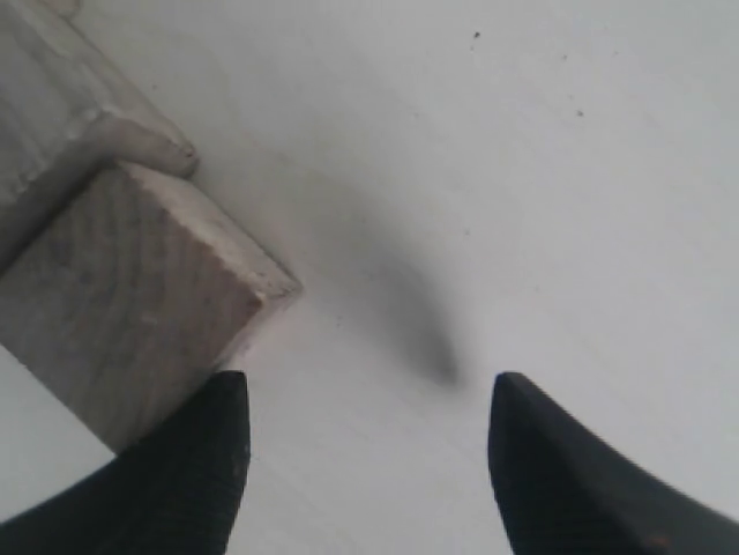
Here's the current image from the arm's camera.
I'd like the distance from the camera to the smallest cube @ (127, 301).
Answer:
About 10.0 cm from the camera.
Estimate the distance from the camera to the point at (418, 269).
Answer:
That's 14.5 cm.
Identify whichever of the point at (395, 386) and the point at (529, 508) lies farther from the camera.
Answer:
the point at (395, 386)
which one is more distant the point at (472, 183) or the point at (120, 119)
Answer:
The point at (472, 183).
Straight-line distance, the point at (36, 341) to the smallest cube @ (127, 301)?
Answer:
Estimated: 1.8 cm.
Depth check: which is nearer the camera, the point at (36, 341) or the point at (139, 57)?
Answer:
The point at (36, 341) is in front.
